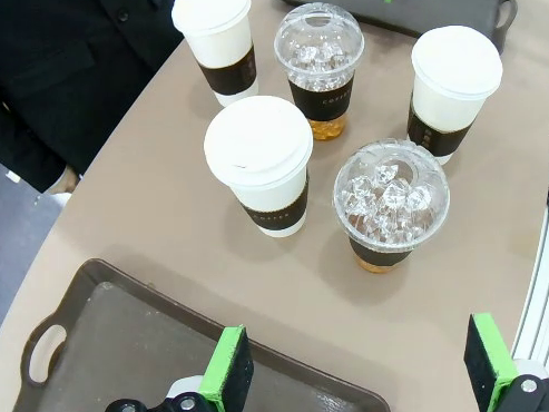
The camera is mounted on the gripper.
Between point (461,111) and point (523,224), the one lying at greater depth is point (523,224).
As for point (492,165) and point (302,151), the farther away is point (492,165).
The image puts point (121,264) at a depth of 18.7 in.
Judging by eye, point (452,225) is 17.3 in from the camera.
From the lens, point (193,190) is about 19.8 in away.
